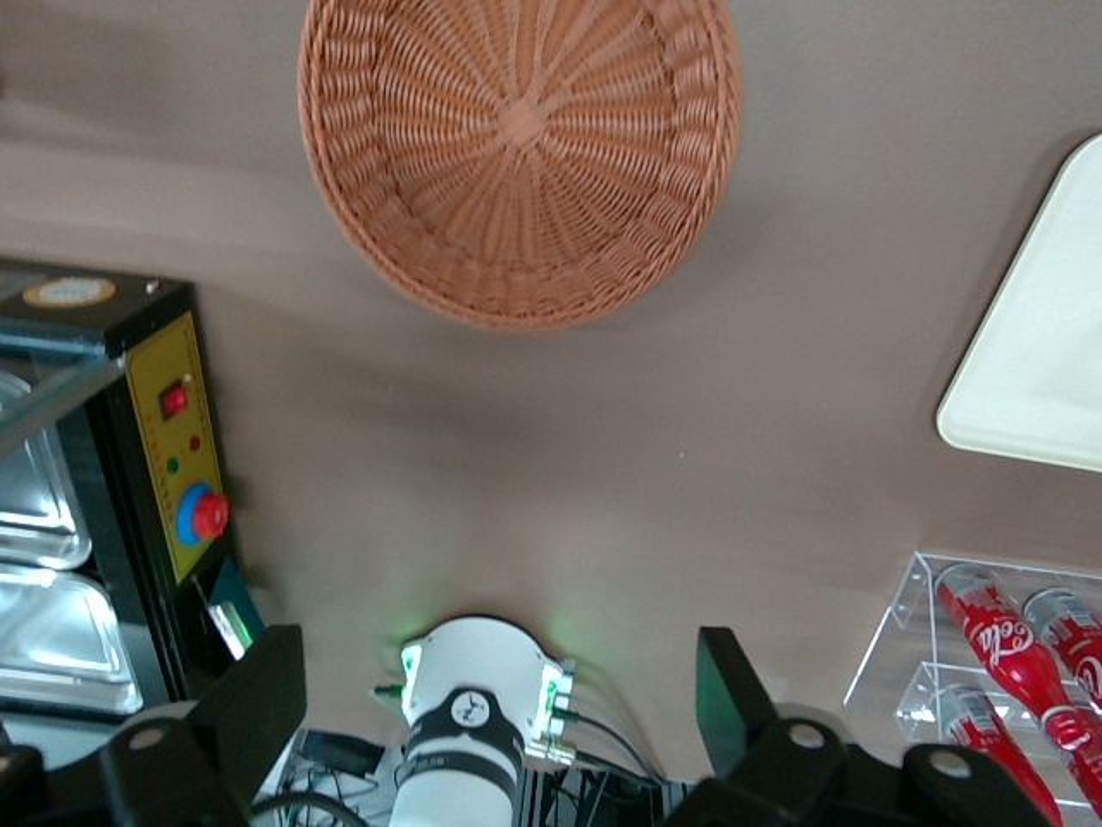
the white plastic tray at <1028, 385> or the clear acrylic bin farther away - the clear acrylic bin
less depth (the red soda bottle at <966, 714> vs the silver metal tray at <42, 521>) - the silver metal tray
